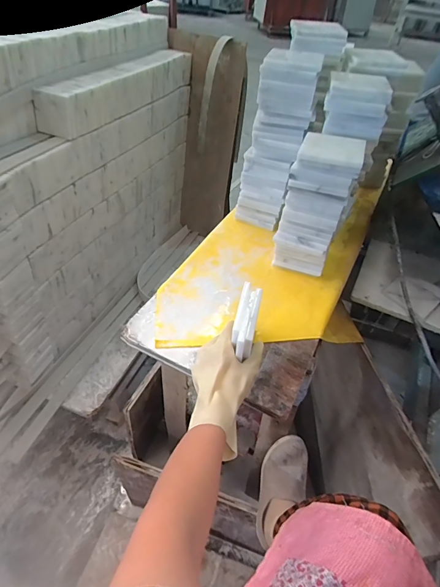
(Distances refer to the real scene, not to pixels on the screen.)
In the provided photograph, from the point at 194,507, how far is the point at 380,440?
62.7 centimetres

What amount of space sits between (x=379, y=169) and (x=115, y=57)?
34.19 inches

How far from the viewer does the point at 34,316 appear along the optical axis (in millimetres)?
979

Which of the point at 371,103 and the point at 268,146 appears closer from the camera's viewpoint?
the point at 371,103

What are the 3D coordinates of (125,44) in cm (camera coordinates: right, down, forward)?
(-30.0, -79.4, 110.4)

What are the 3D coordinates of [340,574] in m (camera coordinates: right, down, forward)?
(0.120, 0.280, 0.345)

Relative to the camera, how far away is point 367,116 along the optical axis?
0.572m

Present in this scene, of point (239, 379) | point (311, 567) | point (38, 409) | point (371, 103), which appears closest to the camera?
point (311, 567)

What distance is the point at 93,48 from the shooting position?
1009 millimetres

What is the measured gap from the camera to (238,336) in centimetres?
47.4

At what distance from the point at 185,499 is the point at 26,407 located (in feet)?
3.158

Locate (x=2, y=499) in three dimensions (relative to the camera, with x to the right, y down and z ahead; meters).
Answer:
(-0.678, 0.644, 1.081)

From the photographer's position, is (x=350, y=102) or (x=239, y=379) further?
(x=350, y=102)

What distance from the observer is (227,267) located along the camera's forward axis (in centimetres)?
72.6

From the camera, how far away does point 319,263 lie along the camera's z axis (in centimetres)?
67.4

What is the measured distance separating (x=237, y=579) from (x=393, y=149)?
1.238 meters

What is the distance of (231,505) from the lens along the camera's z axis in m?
0.752

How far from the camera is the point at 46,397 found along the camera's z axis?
1069 millimetres

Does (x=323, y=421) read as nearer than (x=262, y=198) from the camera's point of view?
No

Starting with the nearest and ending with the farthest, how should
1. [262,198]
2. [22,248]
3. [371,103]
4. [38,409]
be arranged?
[371,103], [262,198], [22,248], [38,409]

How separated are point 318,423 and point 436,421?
2.125ft

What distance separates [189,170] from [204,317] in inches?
42.56

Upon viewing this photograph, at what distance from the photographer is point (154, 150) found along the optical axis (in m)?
1.265
